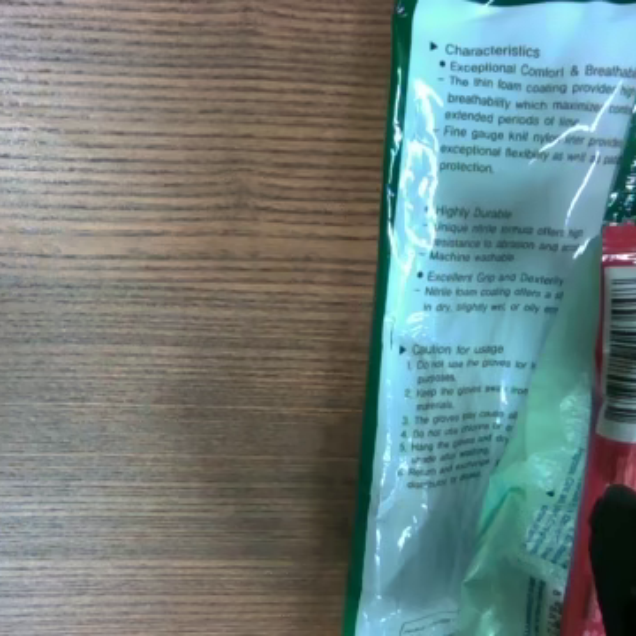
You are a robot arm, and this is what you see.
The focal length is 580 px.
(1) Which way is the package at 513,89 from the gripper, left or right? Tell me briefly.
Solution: Right for the package at 513,89.
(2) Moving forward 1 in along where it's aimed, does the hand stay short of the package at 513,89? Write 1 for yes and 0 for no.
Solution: 1
